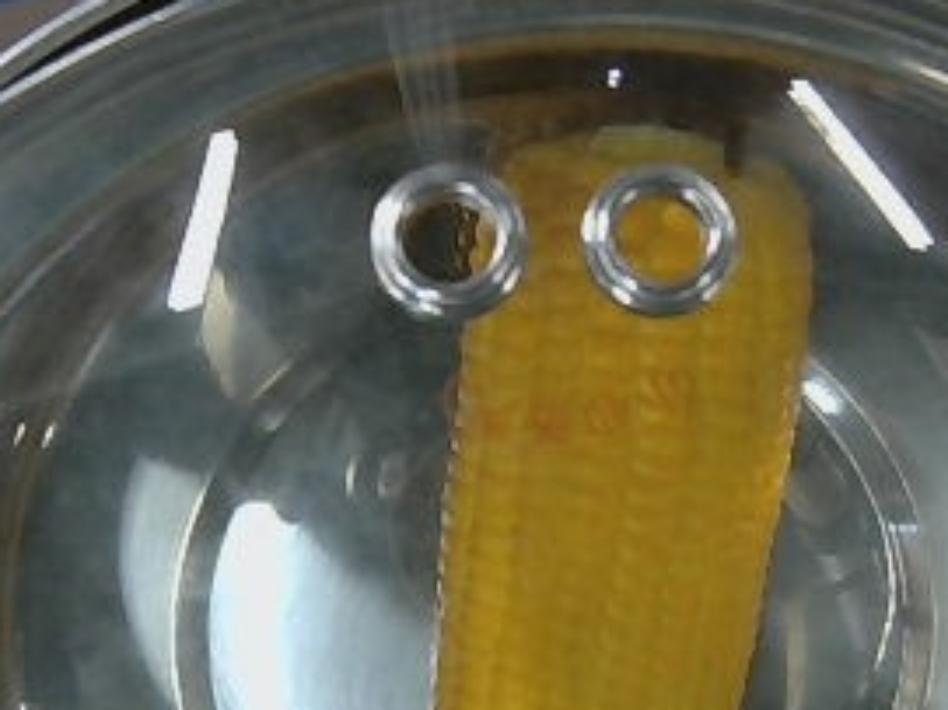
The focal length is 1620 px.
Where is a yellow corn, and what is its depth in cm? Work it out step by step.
Pixel: (624, 442)
Edge pixels: (452, 450), (779, 491)
Size in the image = sqrt((779 - 452)**2 + (491 - 450)**2) = 330 px
Actual size ~ 4.8 cm
Distance = focal length * actual size / size in the image = 1620 * 4.8 / 330 = 23.6 cm
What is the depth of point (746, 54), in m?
0.19
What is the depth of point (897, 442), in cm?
24.6
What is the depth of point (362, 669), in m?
0.25
